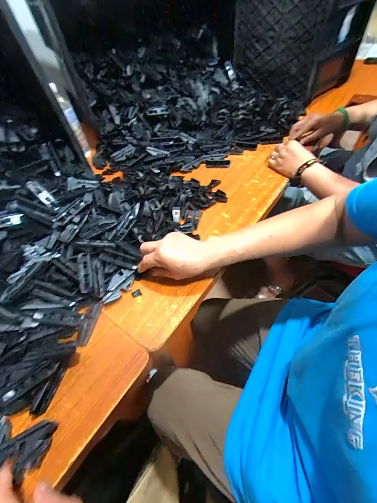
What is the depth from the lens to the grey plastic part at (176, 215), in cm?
53.2
